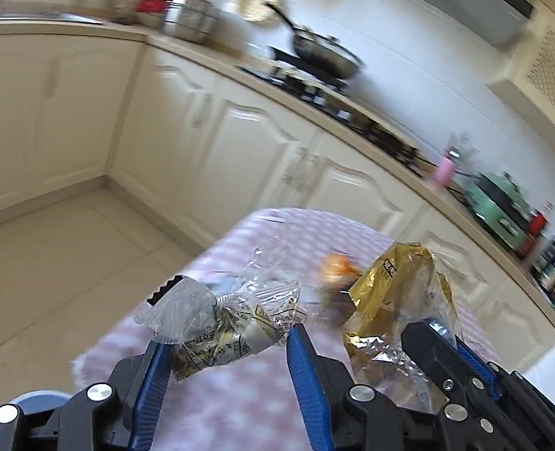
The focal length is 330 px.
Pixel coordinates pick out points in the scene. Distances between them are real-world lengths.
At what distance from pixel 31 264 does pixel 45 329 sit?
283mm

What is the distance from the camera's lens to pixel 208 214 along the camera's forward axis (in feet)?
4.216

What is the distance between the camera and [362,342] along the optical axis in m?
0.184

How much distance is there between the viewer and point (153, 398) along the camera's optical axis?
7.8cm

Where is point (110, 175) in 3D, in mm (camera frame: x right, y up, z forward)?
(-800, 258, 1423)

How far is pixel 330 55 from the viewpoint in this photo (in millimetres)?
1123

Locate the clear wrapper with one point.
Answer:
[223,329]

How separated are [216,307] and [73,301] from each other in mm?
1064

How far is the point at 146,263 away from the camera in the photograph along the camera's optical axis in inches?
48.28

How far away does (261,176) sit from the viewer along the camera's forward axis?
1.148 m

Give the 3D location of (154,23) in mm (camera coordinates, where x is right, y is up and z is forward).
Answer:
(-617, 1116, 1433)

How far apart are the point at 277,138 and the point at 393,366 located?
3.239 feet

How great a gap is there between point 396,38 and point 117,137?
1.389m

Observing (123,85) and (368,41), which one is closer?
(123,85)

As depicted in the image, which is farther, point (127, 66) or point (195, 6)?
point (195, 6)

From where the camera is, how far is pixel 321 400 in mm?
75

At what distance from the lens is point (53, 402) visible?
45.4cm

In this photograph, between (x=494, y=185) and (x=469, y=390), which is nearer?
(x=469, y=390)
